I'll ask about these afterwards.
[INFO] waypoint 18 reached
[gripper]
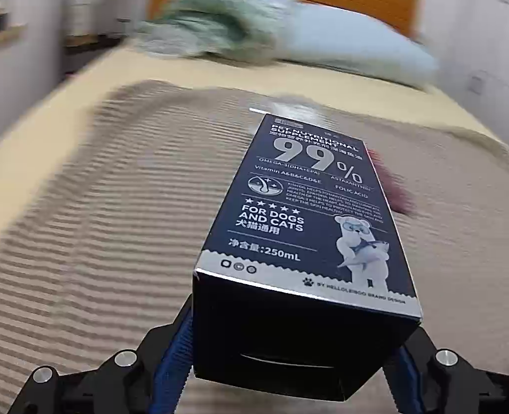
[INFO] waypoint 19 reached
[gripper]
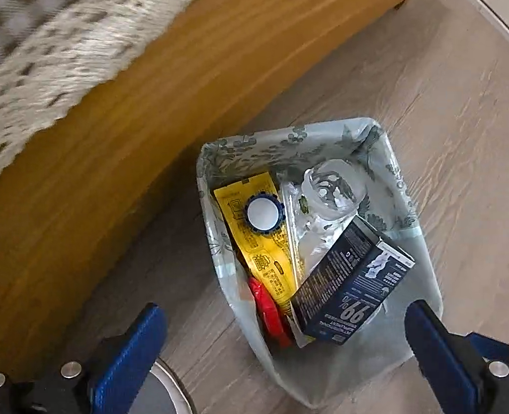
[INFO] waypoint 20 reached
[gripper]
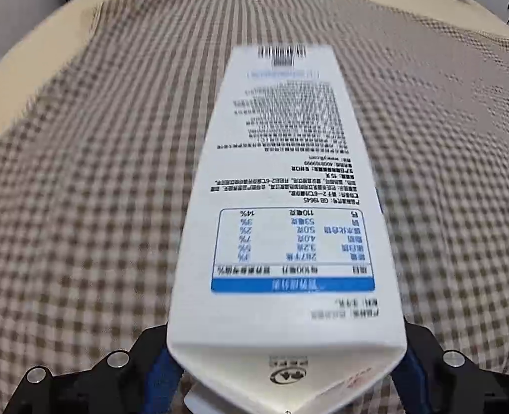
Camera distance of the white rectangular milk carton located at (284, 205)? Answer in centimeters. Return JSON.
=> {"estimate_cm": 10.4}
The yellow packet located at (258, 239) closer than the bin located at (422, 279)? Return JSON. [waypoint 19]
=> {"estimate": false}
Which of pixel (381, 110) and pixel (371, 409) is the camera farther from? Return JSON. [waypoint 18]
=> {"estimate": "pixel (381, 110)"}
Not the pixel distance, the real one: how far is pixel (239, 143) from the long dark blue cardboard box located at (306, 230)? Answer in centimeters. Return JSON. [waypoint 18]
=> {"estimate_cm": 48.7}
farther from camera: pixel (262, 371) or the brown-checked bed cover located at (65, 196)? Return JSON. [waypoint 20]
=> {"estimate": "brown-checked bed cover located at (65, 196)"}
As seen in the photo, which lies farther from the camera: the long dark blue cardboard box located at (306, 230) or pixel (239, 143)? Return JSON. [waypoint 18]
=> {"estimate": "pixel (239, 143)"}
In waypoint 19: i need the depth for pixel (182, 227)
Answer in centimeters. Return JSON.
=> {"estimate_cm": 43.9}
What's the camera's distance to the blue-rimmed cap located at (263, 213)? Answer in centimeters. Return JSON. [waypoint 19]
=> {"estimate_cm": 34.9}
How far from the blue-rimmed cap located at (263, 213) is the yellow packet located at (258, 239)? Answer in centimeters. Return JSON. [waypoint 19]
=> {"estimate_cm": 3.0}
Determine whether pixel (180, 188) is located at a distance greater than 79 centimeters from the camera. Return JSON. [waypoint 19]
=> {"estimate": false}
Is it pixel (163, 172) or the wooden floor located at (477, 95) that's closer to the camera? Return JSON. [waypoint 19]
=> {"estimate": "pixel (163, 172)"}
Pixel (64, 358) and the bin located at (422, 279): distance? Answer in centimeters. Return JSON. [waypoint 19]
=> {"estimate_cm": 50.5}
